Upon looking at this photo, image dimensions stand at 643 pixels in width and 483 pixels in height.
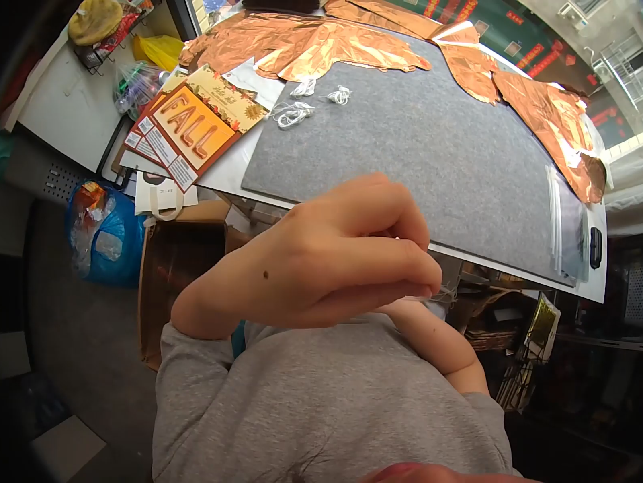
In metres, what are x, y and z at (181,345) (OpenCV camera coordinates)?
(-0.163, 0.116, 0.229)

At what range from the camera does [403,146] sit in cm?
32.0

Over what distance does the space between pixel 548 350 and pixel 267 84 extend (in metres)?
1.135

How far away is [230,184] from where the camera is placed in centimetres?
31.2

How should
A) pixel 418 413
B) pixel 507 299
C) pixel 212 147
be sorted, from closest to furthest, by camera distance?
pixel 418 413 → pixel 212 147 → pixel 507 299

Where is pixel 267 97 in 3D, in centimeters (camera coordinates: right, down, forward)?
(-9.0, -22.2, 33.2)

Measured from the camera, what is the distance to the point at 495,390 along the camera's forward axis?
55.3cm

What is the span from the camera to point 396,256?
10.6 centimetres

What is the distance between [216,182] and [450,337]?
1.324 ft

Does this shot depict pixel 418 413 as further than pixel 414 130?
No

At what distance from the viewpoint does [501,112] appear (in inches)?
13.66

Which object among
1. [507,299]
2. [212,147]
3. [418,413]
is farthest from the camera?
[507,299]

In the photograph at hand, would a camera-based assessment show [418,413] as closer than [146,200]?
Yes

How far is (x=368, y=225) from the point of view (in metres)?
0.118

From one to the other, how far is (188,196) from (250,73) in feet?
1.612

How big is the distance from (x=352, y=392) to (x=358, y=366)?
0.041 meters

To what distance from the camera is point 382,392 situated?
23.6 centimetres

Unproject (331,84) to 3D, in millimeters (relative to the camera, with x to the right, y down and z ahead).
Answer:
(9, -245, 329)

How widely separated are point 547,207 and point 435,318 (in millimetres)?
327

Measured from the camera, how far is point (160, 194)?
0.668 meters

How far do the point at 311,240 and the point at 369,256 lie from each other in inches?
1.05

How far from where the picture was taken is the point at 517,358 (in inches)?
22.11

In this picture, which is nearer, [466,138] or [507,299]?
[466,138]
